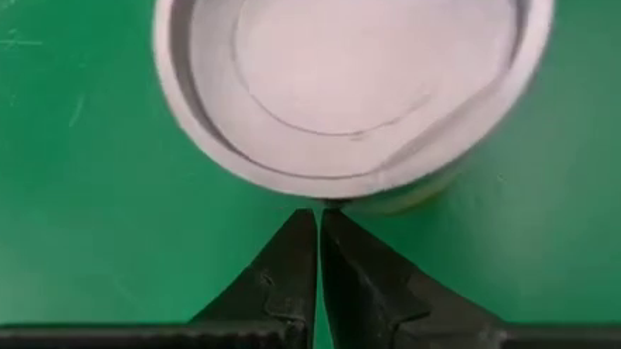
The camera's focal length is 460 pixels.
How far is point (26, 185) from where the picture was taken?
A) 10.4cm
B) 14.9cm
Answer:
B) 14.9cm
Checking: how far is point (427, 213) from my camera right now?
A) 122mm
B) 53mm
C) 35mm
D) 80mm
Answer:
A) 122mm
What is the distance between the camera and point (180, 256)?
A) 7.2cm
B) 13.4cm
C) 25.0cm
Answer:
B) 13.4cm
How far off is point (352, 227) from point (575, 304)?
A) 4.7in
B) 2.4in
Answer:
B) 2.4in
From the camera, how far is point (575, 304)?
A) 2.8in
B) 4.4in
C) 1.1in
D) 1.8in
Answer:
B) 4.4in
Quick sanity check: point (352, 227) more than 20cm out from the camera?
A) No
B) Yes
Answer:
A) No
